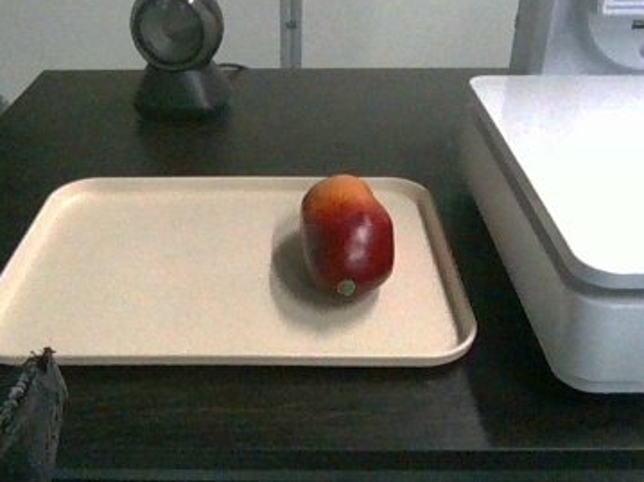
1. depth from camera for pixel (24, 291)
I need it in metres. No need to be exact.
0.47 m.
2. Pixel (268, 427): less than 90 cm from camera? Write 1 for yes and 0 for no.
1
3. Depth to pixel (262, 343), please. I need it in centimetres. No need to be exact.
43 cm.
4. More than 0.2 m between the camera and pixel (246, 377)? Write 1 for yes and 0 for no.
1
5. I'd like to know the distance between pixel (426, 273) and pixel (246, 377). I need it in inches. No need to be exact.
6 in.
